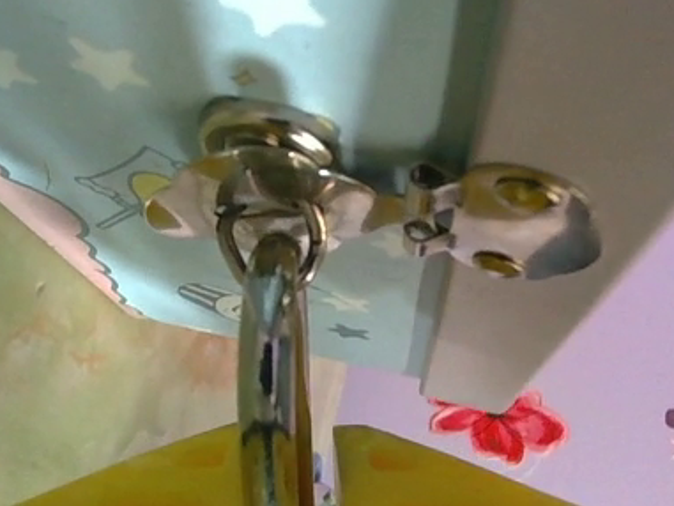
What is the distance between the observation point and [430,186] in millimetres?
63

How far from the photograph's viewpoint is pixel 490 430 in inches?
25.38

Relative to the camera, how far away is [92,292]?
4.88 inches

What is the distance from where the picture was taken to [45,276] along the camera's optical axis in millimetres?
107

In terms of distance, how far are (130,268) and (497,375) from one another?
0.061m

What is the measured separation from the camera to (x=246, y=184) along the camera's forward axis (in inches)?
2.57

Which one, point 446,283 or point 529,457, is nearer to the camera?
point 446,283

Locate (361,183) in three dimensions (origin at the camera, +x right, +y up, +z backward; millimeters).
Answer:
(2, 7, -68)

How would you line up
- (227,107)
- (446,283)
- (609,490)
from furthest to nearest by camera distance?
(609,490)
(446,283)
(227,107)

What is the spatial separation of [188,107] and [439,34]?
2.5 cm

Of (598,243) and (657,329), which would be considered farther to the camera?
(657,329)

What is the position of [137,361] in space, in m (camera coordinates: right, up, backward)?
(-0.043, -0.023, -0.150)

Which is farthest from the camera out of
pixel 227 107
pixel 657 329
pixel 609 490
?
pixel 657 329

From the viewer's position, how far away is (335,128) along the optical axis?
0.062m

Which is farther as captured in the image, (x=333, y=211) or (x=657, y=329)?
(x=657, y=329)

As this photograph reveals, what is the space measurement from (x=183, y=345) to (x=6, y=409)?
75 millimetres

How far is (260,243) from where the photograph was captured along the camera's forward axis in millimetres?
69

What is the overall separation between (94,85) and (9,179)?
0.095 ft

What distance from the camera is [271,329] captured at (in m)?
0.066

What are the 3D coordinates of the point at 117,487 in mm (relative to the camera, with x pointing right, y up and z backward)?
(-23, -24, -72)

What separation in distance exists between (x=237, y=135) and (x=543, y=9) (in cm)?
3.0

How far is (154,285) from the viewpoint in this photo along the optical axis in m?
0.115
